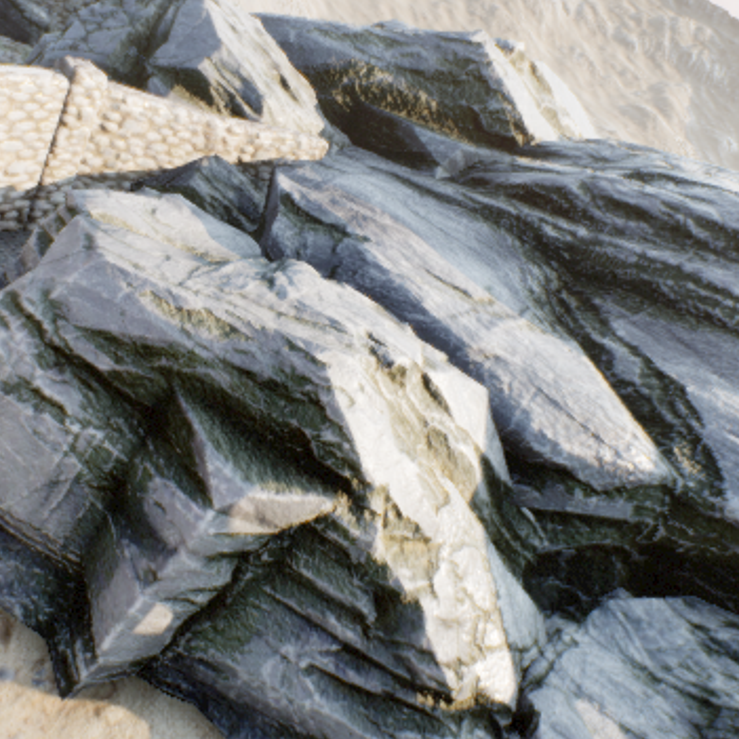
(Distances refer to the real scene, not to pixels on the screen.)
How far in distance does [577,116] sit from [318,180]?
14.7 metres

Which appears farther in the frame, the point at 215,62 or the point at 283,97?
the point at 283,97

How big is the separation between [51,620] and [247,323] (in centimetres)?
353

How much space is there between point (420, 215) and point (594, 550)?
6990 mm

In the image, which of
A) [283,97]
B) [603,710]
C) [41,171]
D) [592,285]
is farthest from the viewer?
[283,97]

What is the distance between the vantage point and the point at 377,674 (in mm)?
7142

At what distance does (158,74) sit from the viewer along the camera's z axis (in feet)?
44.1

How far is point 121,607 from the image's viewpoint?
6.34 metres

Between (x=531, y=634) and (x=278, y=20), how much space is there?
1613cm

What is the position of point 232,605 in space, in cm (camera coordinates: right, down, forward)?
(-140, 228, 700)

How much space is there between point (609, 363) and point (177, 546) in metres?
7.84

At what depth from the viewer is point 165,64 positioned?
1353 centimetres

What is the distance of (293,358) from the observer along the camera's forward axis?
6.64m

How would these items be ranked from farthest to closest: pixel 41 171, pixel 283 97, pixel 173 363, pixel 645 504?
1. pixel 283 97
2. pixel 41 171
3. pixel 645 504
4. pixel 173 363

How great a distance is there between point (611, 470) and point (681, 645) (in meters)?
2.20

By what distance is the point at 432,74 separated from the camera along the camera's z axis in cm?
1784

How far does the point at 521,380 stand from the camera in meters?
9.39

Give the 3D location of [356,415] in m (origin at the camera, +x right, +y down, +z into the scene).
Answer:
(-0.16, 0.41, 6.77)

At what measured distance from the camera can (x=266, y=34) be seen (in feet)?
53.8

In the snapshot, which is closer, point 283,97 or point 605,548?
point 605,548

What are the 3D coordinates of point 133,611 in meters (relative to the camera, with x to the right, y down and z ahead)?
(-2.15, 2.13, 6.25)

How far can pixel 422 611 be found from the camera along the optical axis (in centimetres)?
699

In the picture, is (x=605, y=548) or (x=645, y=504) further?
(x=605, y=548)
